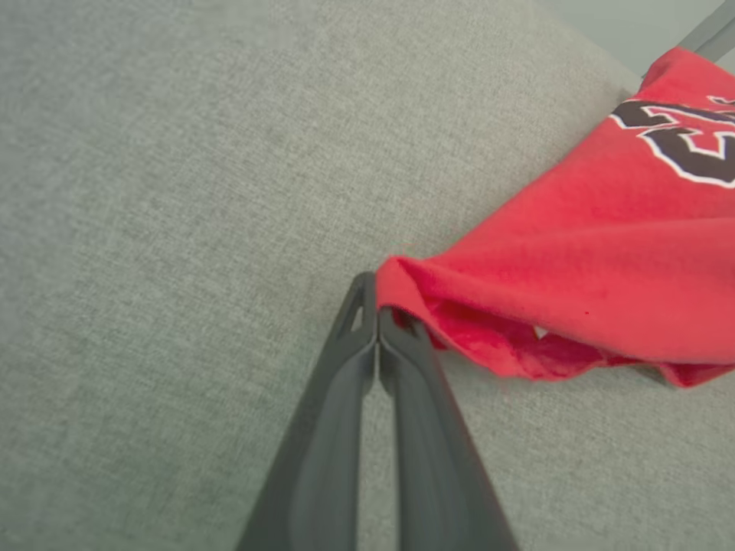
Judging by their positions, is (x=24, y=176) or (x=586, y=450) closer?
(x=24, y=176)

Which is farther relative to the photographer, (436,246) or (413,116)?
(413,116)

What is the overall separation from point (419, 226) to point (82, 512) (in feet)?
0.45

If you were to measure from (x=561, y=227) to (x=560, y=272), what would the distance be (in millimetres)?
31

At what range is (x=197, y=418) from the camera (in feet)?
0.35

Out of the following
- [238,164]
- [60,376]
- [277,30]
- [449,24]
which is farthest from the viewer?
[449,24]

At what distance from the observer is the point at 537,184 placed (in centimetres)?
17.7

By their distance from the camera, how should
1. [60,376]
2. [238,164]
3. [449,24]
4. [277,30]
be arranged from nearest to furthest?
1. [60,376]
2. [238,164]
3. [277,30]
4. [449,24]

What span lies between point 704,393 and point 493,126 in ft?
0.54

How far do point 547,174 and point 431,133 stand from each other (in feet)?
0.21

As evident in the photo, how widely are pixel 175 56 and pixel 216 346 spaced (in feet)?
0.38

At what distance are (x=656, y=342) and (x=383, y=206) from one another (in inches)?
4.67

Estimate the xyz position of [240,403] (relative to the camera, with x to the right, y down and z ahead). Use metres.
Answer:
(-0.038, 0.038, 0.112)

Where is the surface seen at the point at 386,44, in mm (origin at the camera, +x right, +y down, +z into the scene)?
(10, -120, 189)

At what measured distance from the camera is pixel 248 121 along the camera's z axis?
0.464 feet

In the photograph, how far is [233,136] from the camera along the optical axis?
137 millimetres

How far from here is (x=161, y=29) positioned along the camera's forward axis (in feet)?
0.47

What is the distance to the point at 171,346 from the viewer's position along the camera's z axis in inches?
4.31

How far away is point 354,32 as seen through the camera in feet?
0.60

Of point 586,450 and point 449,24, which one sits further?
point 449,24

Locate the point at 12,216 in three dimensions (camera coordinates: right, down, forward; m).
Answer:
(-0.104, -0.017, 0.105)

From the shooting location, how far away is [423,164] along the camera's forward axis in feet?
0.54

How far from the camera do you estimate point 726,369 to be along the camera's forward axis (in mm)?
170
